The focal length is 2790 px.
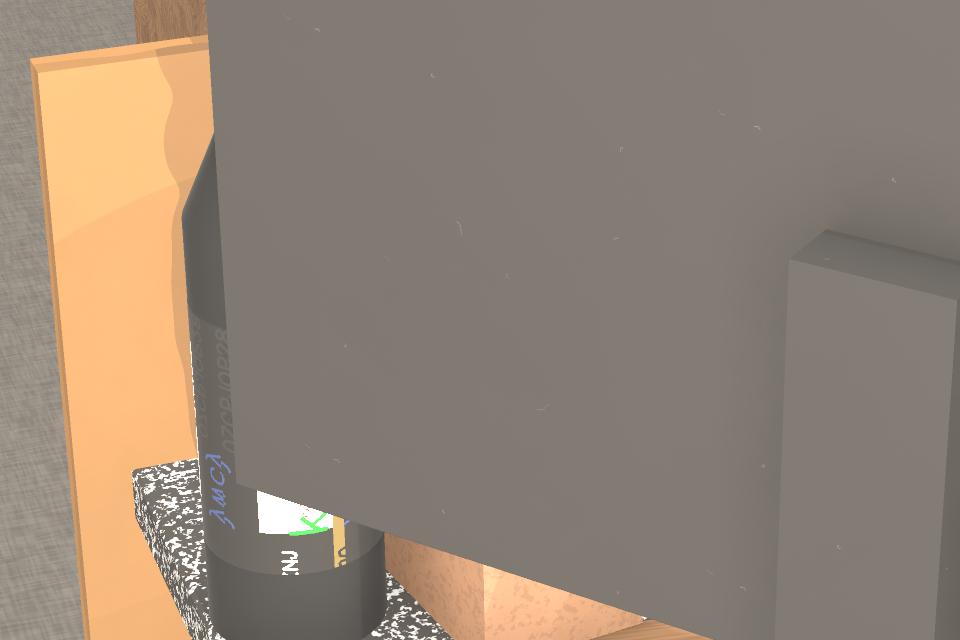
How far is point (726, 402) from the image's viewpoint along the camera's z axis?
910mm

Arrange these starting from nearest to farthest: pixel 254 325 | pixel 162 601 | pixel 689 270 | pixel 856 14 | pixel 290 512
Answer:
pixel 856 14
pixel 689 270
pixel 254 325
pixel 290 512
pixel 162 601

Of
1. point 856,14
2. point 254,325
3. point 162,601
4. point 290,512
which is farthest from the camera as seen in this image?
point 162,601

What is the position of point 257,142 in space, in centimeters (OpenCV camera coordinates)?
(-7.8, -6.2, 97.9)

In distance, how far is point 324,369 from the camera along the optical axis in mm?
1005

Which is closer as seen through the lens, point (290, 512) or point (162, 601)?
point (290, 512)

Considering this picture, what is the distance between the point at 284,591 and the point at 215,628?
49 millimetres

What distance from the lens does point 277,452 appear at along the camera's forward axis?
1035 millimetres

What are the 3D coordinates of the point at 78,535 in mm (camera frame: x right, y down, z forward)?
(-207, 111, 1437)

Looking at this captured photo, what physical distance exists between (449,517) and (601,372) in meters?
0.099

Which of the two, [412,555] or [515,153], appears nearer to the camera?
[515,153]

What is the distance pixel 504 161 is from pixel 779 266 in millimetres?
103

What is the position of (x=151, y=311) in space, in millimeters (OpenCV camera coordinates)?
(-164, -4, 1388)

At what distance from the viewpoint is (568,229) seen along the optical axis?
3.013 feet

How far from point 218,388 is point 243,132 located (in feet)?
0.531

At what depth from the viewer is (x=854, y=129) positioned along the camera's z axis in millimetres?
843

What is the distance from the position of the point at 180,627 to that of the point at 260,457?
45.2cm

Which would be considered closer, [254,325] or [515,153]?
[515,153]

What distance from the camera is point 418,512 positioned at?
3.303ft

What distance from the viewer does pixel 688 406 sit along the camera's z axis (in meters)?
0.920

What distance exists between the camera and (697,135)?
87.5 cm

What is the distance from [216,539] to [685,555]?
0.892 feet

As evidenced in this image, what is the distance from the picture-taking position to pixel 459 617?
1154 millimetres
